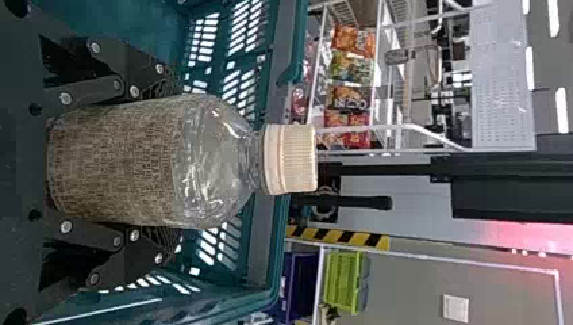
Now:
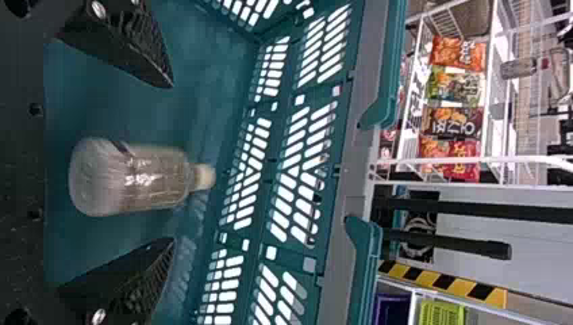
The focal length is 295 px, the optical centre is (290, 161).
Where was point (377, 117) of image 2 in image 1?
[290, 75]
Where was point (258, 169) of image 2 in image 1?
hidden
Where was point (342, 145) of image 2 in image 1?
[266, 97]
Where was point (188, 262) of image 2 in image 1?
hidden
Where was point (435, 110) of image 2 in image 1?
[337, 88]
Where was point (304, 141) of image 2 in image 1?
[236, 96]
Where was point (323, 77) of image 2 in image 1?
[250, 48]
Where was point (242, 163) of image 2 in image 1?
hidden
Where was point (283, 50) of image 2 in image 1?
[213, 24]
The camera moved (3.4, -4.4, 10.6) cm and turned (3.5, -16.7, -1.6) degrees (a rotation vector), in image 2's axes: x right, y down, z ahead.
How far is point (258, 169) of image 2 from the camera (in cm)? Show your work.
Match in image 1: hidden, so can't triangulate
Estimated depth ≈ 35.4 cm
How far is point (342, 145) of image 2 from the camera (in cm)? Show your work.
Match in image 1: (266, 97)
Lens distortion: small
Corrected for the turn = (266, 97) rotated by (-3.5, 16.7, 1.6) degrees = (354, 115)
Disparity in y = 115 - 145 = -30 px
Pixels from centre = 115 - 161 = -46 px
Depth = (focal length × move down - pixels from centre × move ahead) / disparity = (295 × (-4.4) - (-46) × 10.6) / (-30) = (-1298 - (-487.6)) / (-30) = -810.4 / (-30) = 27.0 cm
